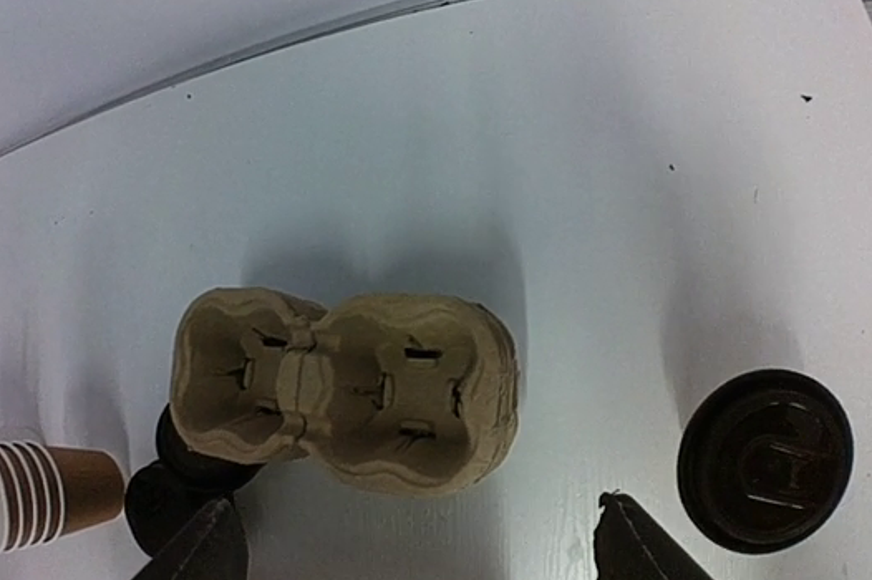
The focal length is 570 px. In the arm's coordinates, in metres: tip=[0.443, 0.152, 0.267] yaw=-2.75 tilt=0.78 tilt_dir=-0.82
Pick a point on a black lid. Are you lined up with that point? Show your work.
Black lid: at (768, 446)
Spot straight below the gripper: (560, 430)
Offset right in the image ≈ 0.106 m
Offset up in the image ≈ -0.008 m
Image right, in the arm's axes = (cos(yaw), sin(yaw)) = (cos(-2.75), sin(-2.75)) = (-0.924, -0.382)
Image up, in the arm's axes = (-sin(yaw), cos(yaw)) = (0.382, -0.924)
Move = offset right × image right + offset up × image up = 0.106 × (-0.924, -0.382) + (-0.008) × (0.382, -0.924) = (-0.101, -0.033) m
Goal = tip + move = (0.443, 0.152) + (-0.101, -0.033) = (0.342, 0.119) m
Distance to move = √((-0.101)² + (-0.033)²) = 0.106 m
Lined up (within 0.02 m)? 0.106 ≥ 0.02, so no
